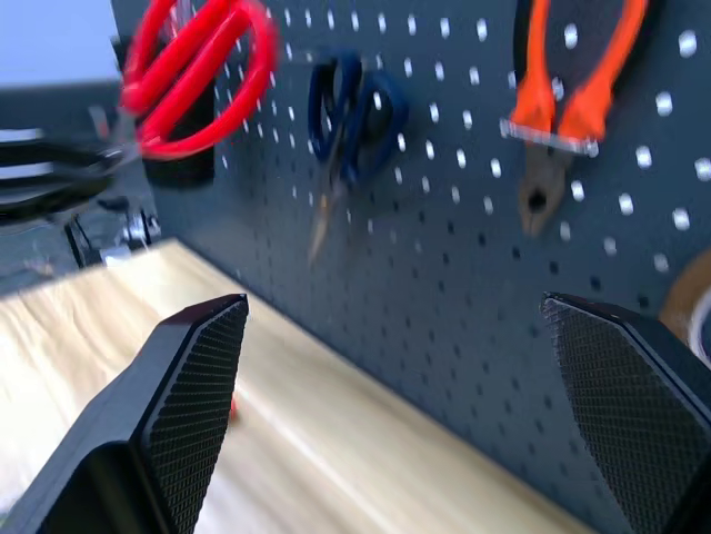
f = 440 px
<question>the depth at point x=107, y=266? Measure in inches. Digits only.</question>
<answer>22.9</answer>
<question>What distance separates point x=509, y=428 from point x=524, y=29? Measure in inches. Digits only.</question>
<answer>10.2</answer>
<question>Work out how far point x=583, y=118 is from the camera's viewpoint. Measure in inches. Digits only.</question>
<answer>7.5</answer>
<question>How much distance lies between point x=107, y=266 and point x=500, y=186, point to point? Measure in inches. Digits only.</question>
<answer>21.1</answer>
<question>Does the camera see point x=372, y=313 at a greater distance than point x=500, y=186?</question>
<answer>yes</answer>
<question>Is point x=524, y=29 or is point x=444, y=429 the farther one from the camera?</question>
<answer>point x=444, y=429</answer>
